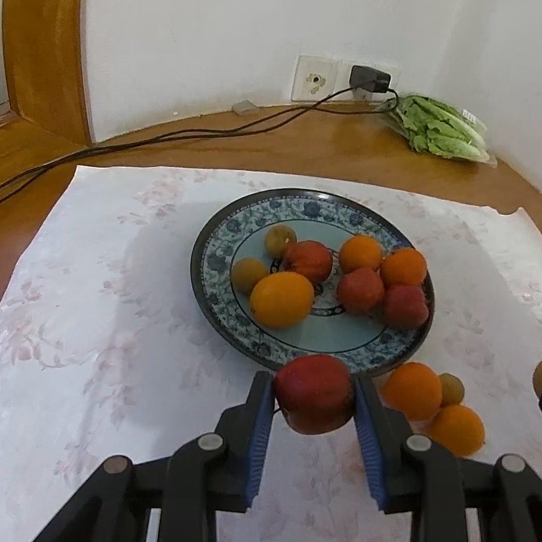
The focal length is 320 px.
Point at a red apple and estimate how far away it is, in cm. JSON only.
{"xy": [314, 392], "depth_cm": 10.9}
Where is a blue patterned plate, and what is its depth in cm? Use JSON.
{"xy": [220, 242], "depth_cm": 22.5}
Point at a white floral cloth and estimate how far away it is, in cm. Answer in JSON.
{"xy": [80, 309], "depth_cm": 17.7}
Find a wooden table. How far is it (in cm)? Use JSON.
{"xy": [344, 138], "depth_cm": 42.6}
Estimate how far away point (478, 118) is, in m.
0.58
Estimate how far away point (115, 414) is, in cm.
14.7
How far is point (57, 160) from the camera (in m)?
0.28
